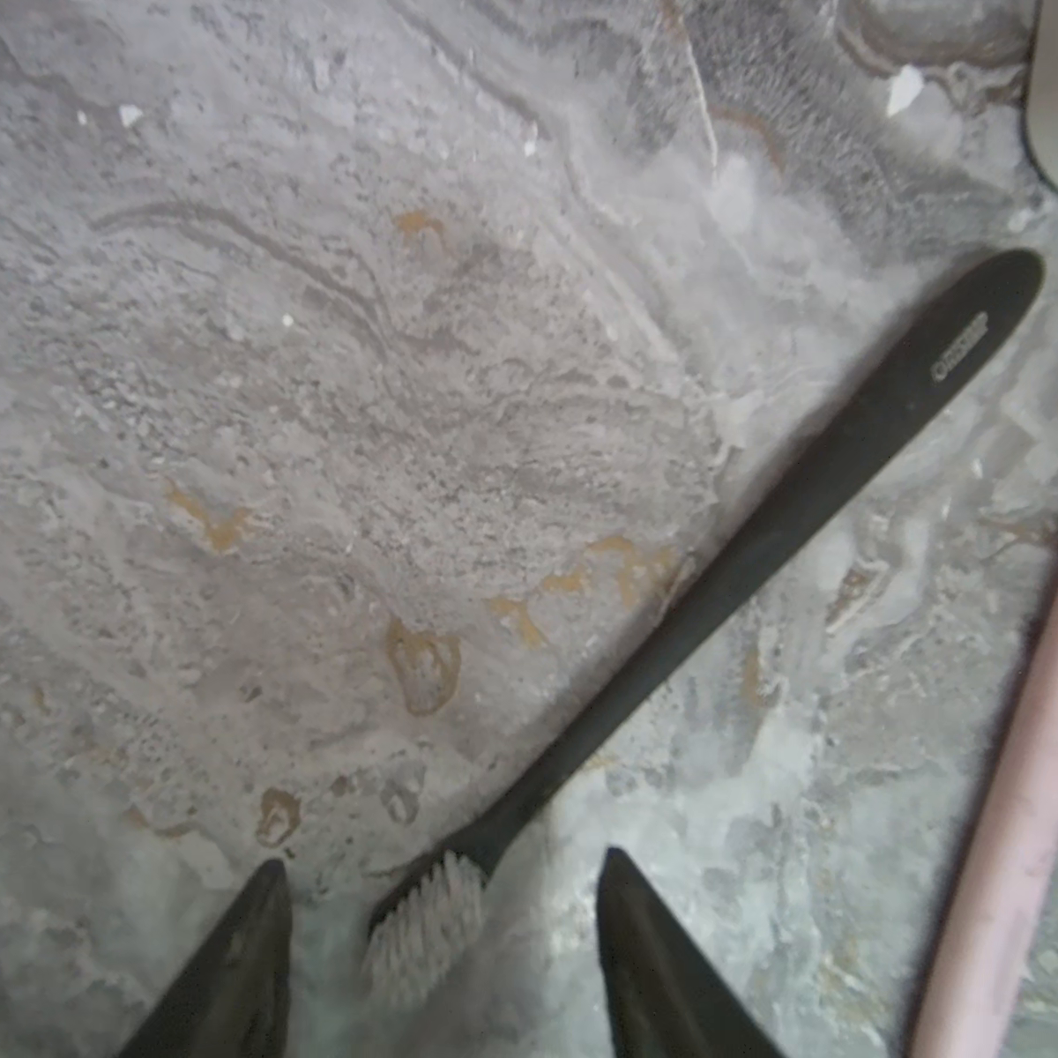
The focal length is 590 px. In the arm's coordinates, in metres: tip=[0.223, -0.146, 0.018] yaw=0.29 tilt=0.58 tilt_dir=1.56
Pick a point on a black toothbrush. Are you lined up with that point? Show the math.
Black toothbrush: at (427, 920)
Where the gripper would land: (444, 876)
Gap right in the picture ≈ -0.004 m
Gap up in the picture ≈ -0.004 m
Picture right, in the arm's axes = (cos(yaw), sin(yaw)) = (cos(0.29), sin(0.29)) = (0.958, 0.286)
Picture up, in the arm's axes = (-sin(yaw), cos(yaw)) = (-0.286, 0.958)
Move = gap right × picture right + gap up × picture up = -0.004 × (0.958, 0.286) + (-0.004) × (-0.286, 0.958) = (-0.003, -0.005) m
Goal = tip + move = (0.223, -0.146) + (-0.003, -0.005) = (0.220, -0.151) m
Distance to move = √((-0.003)² + (-0.005)²) = 0.006 m
Lined up (within 0.02 m)? 0.006 < 0.02, so yes
